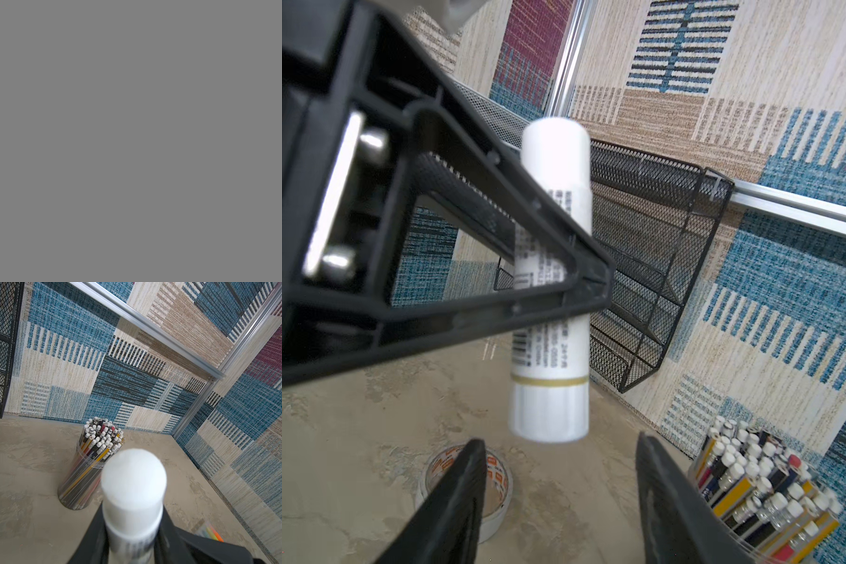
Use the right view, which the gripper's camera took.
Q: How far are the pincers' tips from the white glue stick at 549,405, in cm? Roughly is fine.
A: 2 cm
